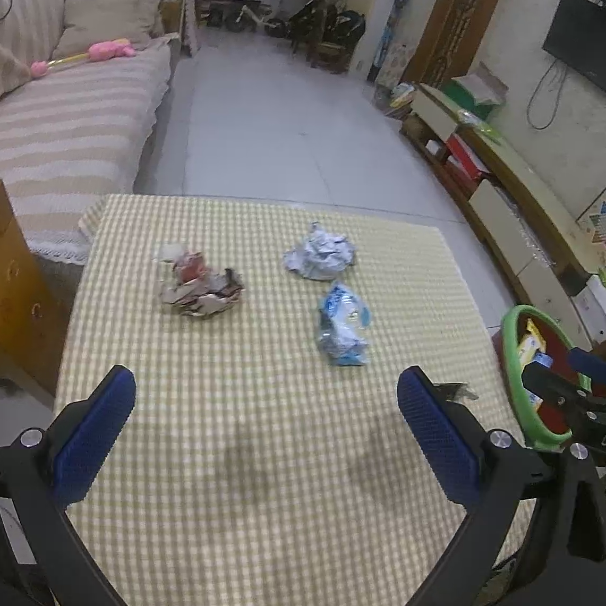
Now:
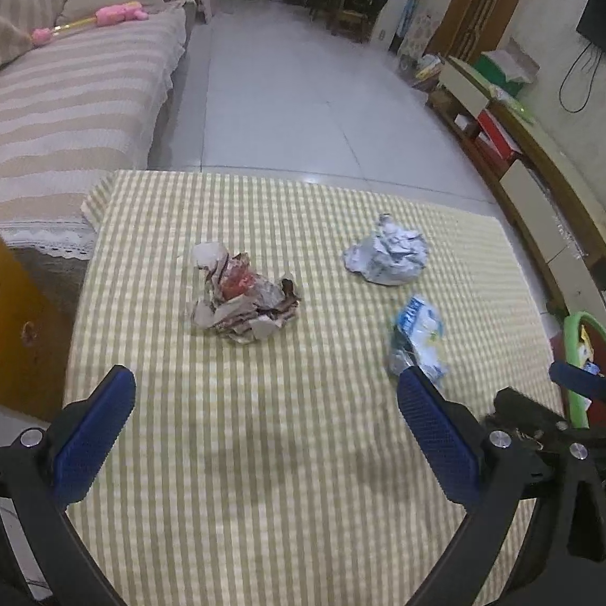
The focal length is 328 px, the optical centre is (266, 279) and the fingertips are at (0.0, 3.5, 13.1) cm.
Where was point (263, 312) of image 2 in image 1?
[211, 293]
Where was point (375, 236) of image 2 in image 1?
[307, 241]
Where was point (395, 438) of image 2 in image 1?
[323, 397]
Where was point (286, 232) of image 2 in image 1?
[238, 241]
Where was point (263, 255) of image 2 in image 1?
[219, 258]
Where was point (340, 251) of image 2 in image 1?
[281, 254]
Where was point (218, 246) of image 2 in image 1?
[182, 246]
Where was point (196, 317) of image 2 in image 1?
[163, 296]
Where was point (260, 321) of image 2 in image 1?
[208, 297]
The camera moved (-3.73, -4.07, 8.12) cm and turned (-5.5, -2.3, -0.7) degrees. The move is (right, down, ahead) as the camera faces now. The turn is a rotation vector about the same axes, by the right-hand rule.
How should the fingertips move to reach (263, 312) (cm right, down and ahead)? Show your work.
In image 1: (211, 293)
Lens distortion: small
Without the rotation = (211, 293) rotated by (5.5, 2.3, 0.7) degrees = (224, 261)
Disparity in y = 261 − 312 = -51 px
Pixels from centre = 261 − 279 = -18 px
Depth = (focal length × move down − pixels from centre × move ahead) ÷ disparity = (328 × (-4.07) − (-18) × 8.12) ÷ (-51) = (-1334.96 − (-146.16)) ÷ (-51) = -1188.8 ÷ (-51) = 23.3 cm
Right of the camera = (x − centre x) × depth ÷ focal length = (263 − 266) × 23.3 ÷ 328 = -0.2 cm
Down from the camera = (y − centre y) × depth ÷ focal length = (312 − 279) × 23.3 ÷ 328 = 2.3 cm
Offset = (right, down, depth) − fingertips = (-0.2, 2.3, 23.3) − (0.0, 3.5, 13.1) = (-0.2, -1.2, 10.2) cm
Between the fingers? no
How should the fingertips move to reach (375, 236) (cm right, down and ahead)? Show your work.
In image 1: (307, 241)
Lens distortion: too large to triangulate
Depth by eye ≈ 29.0 cm
Right of the camera ≈ 10.0 cm
Down from the camera ≈ -4.0 cm
Offset = (right, down, depth) − fingertips = (10.0, -4.0, 29.0) − (0.0, 3.5, 13.1) = (10.0, -7.5, 15.9) cm
Between the fingers? no
